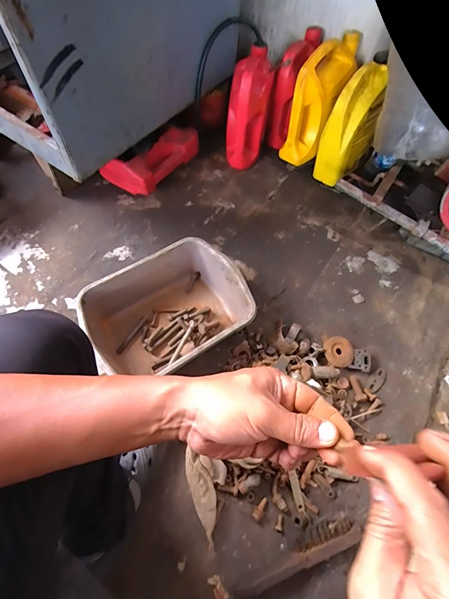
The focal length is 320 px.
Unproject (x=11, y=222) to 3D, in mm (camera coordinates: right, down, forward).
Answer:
(-578, -208, 863)

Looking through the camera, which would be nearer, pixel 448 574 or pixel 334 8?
pixel 448 574

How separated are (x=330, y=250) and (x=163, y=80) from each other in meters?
0.582

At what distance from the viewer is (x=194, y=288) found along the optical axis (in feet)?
2.655

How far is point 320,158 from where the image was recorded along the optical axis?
0.909 m

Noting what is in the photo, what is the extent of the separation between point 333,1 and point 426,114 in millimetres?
384

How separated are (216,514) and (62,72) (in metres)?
0.825

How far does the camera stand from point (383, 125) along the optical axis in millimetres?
733

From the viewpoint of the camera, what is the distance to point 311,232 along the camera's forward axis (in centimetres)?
90.6

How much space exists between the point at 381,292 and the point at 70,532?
0.801 metres

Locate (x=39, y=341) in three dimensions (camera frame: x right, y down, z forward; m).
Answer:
(-0.179, 0.040, 0.308)

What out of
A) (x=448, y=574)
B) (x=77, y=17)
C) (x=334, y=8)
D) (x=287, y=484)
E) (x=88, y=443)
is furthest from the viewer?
(x=334, y=8)

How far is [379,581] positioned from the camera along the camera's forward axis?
6.34 inches

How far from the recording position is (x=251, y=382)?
252mm

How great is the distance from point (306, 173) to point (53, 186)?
0.744 m

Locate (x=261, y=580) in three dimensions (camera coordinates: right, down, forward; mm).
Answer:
(60, 459, 520)

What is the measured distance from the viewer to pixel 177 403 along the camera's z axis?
24.8 cm

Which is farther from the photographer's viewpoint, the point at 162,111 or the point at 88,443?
the point at 162,111

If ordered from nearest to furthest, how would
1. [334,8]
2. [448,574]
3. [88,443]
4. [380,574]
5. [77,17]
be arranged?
[448,574], [380,574], [88,443], [77,17], [334,8]

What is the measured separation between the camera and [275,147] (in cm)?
99.8

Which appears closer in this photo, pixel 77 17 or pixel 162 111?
pixel 77 17

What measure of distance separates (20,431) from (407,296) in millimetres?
858

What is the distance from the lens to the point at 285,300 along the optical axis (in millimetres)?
812
